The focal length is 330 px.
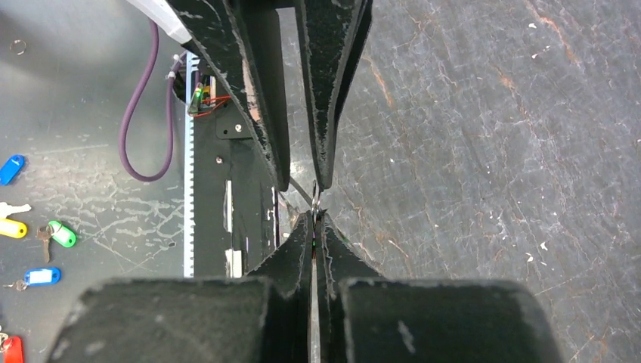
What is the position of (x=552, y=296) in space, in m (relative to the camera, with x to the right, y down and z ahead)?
(0.301, 0.147, 0.417)

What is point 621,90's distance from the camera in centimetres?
45.0

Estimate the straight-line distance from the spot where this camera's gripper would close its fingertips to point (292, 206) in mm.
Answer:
302

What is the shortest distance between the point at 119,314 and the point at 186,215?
0.452 metres

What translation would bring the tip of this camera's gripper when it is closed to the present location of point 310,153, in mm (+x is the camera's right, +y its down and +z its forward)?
(-10, -57, 309)

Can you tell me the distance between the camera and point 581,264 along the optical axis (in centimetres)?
42.1

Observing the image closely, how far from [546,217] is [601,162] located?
10.9 cm

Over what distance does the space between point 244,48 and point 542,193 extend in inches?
18.52

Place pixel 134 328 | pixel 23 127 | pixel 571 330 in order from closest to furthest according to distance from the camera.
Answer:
pixel 134 328, pixel 571 330, pixel 23 127

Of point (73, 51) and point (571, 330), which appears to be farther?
point (73, 51)

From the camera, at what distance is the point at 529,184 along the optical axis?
1.437 ft

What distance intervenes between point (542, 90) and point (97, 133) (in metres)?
0.642

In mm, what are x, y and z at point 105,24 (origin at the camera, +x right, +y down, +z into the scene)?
(-330, -245, 501)

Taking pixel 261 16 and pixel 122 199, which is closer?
pixel 261 16

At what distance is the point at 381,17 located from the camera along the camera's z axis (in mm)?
483

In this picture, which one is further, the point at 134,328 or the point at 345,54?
the point at 345,54

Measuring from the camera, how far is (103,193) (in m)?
0.461

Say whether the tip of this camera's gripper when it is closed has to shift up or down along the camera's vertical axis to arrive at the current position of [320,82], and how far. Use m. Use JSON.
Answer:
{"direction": "up", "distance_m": 0.049}

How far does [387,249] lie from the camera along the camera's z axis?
0.435 m

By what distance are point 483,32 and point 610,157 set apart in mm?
244

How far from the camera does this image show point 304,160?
458 millimetres

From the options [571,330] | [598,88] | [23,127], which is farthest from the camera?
[23,127]

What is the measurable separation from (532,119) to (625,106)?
0.127 metres

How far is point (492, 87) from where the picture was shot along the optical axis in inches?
18.09

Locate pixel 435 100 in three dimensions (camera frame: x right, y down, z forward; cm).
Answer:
(16.5, -11.5, 46.1)

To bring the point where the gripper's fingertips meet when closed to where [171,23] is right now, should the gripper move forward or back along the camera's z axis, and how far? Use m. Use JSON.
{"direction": "forward", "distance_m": 0.178}

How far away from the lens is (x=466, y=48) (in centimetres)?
47.0
